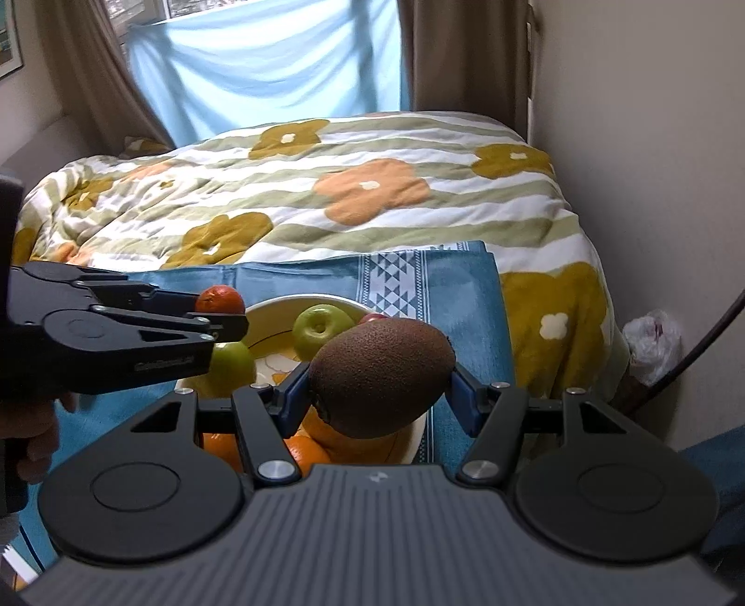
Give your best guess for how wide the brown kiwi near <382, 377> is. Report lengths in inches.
The brown kiwi near <382, 377>: about 2.3in.
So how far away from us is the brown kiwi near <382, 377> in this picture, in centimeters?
It's about 11.8cm away.
